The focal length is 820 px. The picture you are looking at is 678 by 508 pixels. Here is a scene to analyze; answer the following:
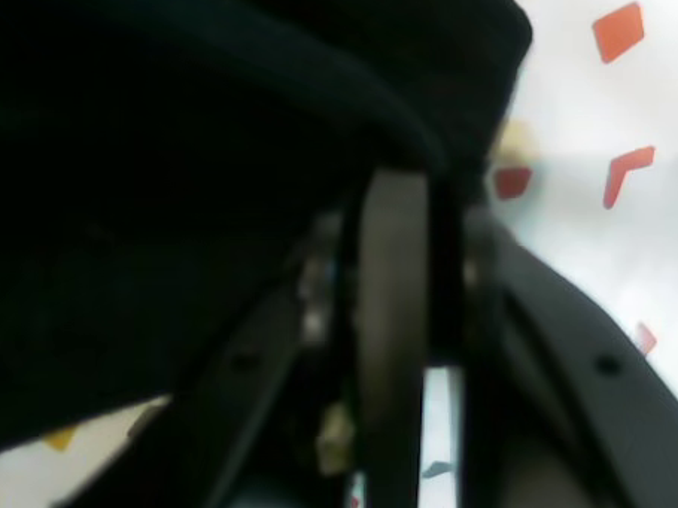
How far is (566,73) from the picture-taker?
0.13 metres

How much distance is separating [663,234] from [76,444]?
0.11m

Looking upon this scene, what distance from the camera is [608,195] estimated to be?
135mm

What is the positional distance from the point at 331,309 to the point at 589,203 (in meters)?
0.06

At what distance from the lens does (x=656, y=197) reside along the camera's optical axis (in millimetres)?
134

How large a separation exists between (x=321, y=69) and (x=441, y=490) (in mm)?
80

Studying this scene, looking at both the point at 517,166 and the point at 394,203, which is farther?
the point at 517,166

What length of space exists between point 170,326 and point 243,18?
1.93 inches

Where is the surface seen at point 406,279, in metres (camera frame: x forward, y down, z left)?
(0.093, 0.003, -0.008)

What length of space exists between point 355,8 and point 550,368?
6.5 cm

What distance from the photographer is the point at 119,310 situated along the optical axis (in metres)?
0.14

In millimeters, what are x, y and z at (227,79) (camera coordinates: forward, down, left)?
(124, -25, 16)

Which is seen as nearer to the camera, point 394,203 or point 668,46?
point 394,203

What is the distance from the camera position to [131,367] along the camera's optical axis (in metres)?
0.14

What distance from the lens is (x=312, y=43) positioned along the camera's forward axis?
0.12 meters

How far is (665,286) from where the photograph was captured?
138 millimetres

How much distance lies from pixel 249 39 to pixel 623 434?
7.9 cm

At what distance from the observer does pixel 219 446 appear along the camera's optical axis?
0.07m

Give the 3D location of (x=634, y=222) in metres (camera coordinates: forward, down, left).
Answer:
(0.136, -0.005, -0.050)

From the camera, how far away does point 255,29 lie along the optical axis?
122mm
